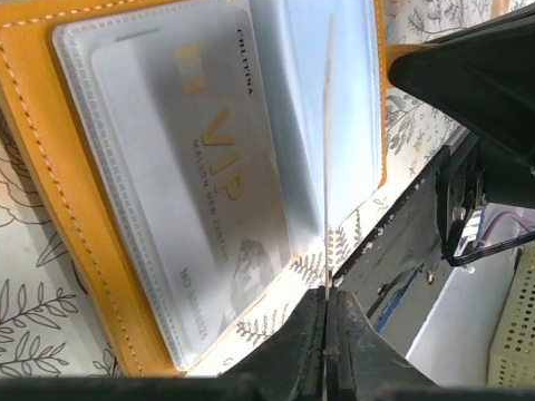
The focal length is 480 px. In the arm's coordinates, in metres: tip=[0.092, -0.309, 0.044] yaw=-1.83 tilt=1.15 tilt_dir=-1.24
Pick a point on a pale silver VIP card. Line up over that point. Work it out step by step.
Pale silver VIP card: pixel (161, 62)
Going straight down, the gripper lands at: (258, 283)
Gap right in the image ≈ -0.032 m
Gap up in the image ≈ 0.069 m
Image right, in the arm's axes = (cos(yaw), sin(yaw)) = (cos(-1.83), sin(-1.83)) = (-0.256, -0.967)
Image up, in the arm's axes = (-sin(yaw), cos(yaw)) = (0.967, -0.256)
Move = gap right · image right + gap up · image up = -0.032 · (-0.256, -0.967) + 0.069 · (0.967, -0.256) = (0.075, 0.013) m
Goal = tip + move = (0.092, -0.309) + (0.075, 0.013) = (0.167, -0.296) m
Length of the move = √(0.075² + 0.013²) = 0.076 m
Already lined up (within 0.02 m)? 0.076 ≥ 0.02, so no
